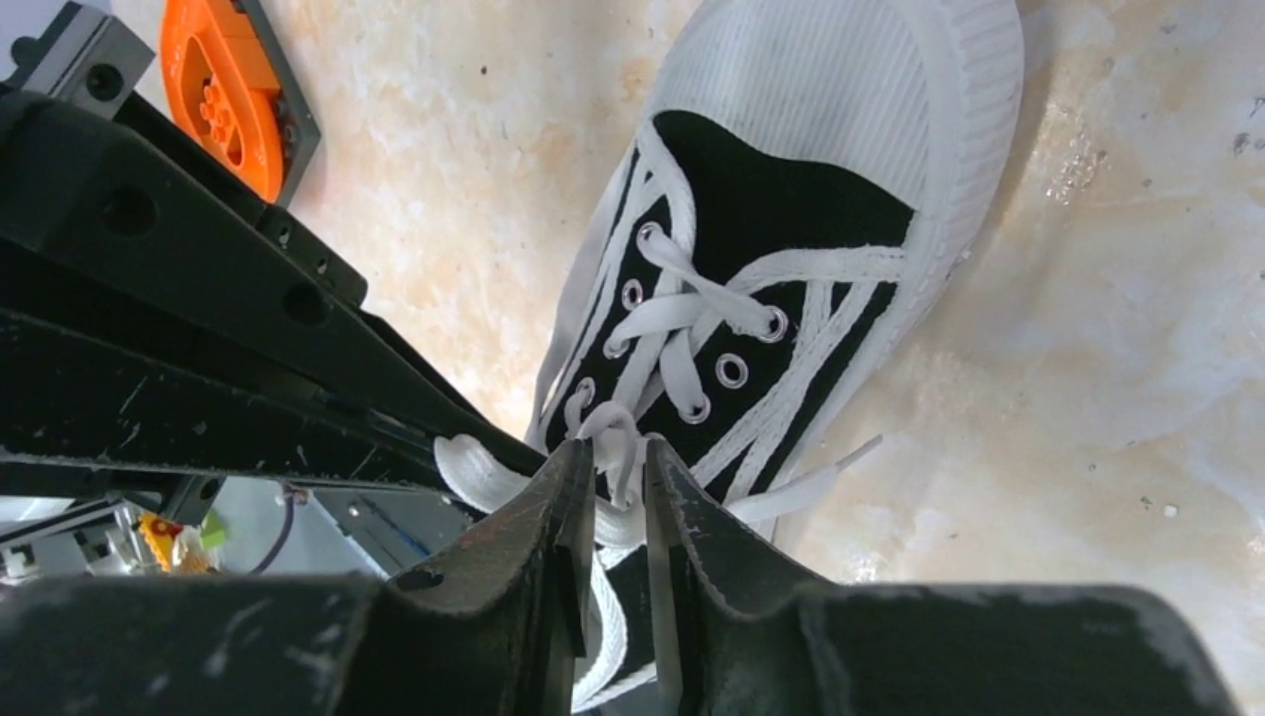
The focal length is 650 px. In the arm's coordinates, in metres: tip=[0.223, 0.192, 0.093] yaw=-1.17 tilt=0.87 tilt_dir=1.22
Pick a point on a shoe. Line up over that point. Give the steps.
Shoe: pixel (788, 217)
Going straight down, the gripper lands at: (676, 421)
Offset right in the image ≈ 0.020 m
Offset up in the image ≈ 0.052 m
Image right, in the arm's axes = (cos(yaw), sin(yaw)) = (cos(-1.17), sin(-1.17)) = (0.390, -0.921)
Image up, in the arm's axes = (-sin(yaw), cos(yaw)) = (0.921, 0.390)
Move = offset right * image right + offset up * image up = 0.020 * (0.390, -0.921) + 0.052 * (0.921, 0.390) = (0.056, 0.002) m
Target = tip + move = (0.223, 0.192) + (0.056, 0.002) = (0.279, 0.194) m
Length of the move = sqrt(0.056^2 + 0.002^2) = 0.056 m
Lined up before moving (within 0.02 m)? 0.056 >= 0.02, so no
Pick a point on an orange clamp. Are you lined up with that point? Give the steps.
Orange clamp: pixel (221, 82)
Going straight down, the gripper lands at: (676, 421)
Offset right in the image ≈ -0.352 m
Offset up in the image ≈ 0.103 m
Image right, in the arm's axes = (cos(yaw), sin(yaw)) = (cos(-1.17), sin(-1.17)) = (0.390, -0.921)
Image up, in the arm's axes = (-sin(yaw), cos(yaw)) = (0.921, 0.390)
Move = offset right * image right + offset up * image up = -0.352 * (0.390, -0.921) + 0.103 * (0.921, 0.390) = (-0.042, 0.364) m
Target = tip + move = (0.223, 0.192) + (-0.042, 0.364) = (0.181, 0.556) m
Length of the move = sqrt((-0.042)^2 + 0.364^2) = 0.366 m
Lined up (within 0.02 m)? 0.366 >= 0.02, so no
